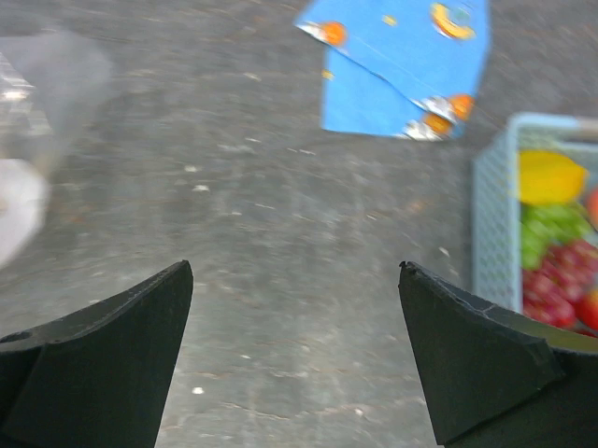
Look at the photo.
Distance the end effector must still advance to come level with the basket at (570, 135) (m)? About 0.200 m.
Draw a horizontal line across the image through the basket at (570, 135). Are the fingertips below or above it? Below.
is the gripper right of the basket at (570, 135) No.
